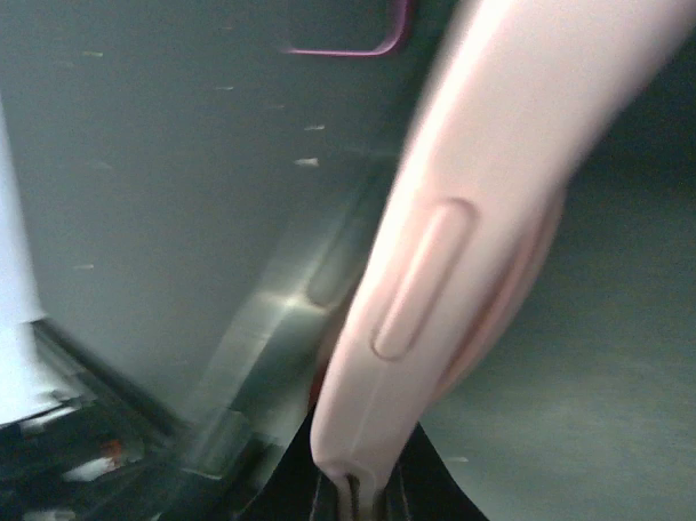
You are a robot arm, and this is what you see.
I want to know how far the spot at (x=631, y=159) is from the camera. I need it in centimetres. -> ~13.7 centimetres
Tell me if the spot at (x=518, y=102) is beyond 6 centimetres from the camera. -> nope
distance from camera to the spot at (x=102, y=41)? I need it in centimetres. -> ~34.0 centimetres
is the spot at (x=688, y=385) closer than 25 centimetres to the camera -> yep
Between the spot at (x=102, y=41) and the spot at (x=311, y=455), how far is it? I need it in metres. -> ~0.382 metres
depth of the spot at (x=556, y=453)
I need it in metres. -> ~0.170 metres
